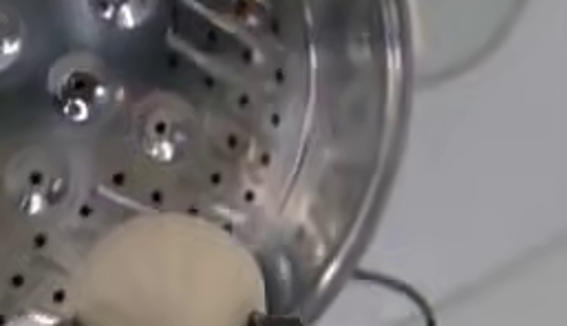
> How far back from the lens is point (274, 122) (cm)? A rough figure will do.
43 centimeters
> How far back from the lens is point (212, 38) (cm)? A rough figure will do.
40 centimeters
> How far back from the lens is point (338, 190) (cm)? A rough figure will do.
40 centimeters
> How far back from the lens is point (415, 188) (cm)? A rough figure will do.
69 centimeters
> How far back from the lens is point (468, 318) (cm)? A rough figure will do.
69 centimeters
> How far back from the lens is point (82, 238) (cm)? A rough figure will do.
37 centimeters
